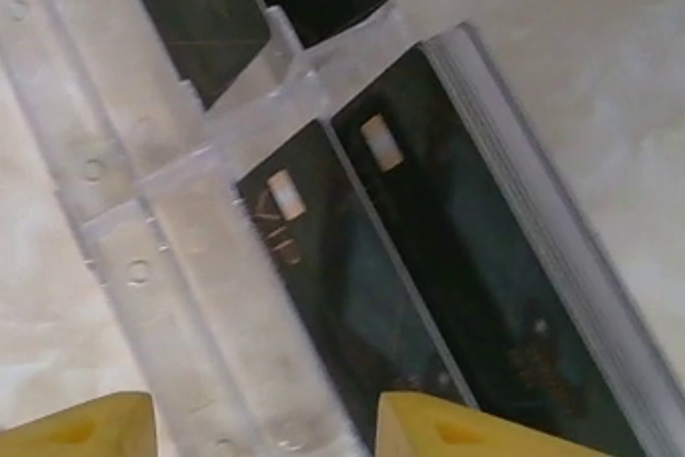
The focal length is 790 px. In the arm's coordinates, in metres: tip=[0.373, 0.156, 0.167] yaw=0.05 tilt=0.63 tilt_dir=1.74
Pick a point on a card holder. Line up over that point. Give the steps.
Card holder: pixel (193, 225)
Going straight down, the gripper lands at: (306, 334)
Offset right in the picture ≈ -0.035 m
Offset up in the picture ≈ 0.035 m
Picture right, in the arm's axes = (cos(yaw), sin(yaw)) = (cos(0.05), sin(0.05)) = (0.999, 0.050)
Picture up, in the arm's axes = (-sin(yaw), cos(yaw)) = (-0.050, 0.999)
Move = offset right * picture right + offset up * picture up = -0.035 * (0.999, 0.050) + 0.035 * (-0.050, 0.999) = (-0.037, 0.033) m
Goal = tip + move = (0.373, 0.156) + (-0.037, 0.033) = (0.336, 0.189) m
Distance to move = sqrt((-0.037)^2 + 0.033^2) = 0.050 m
Lined up to begin with (within 0.02 m)? 0.050 >= 0.02, so no
